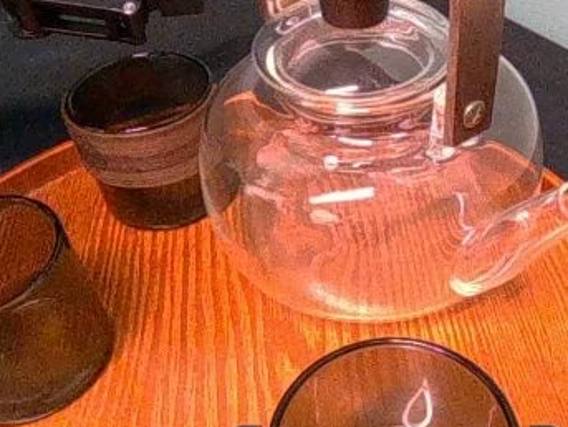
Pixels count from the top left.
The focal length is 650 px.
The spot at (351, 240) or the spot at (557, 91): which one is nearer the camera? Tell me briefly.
It's the spot at (351, 240).
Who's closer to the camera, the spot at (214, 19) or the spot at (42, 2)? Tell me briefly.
That's the spot at (42, 2).
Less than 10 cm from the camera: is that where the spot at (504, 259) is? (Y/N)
N.
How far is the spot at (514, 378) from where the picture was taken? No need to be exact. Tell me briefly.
Around 24 cm.
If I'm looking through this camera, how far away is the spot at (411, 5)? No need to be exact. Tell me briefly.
I'd estimate 25 cm.
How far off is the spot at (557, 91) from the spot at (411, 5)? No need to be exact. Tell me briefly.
17 cm or so.
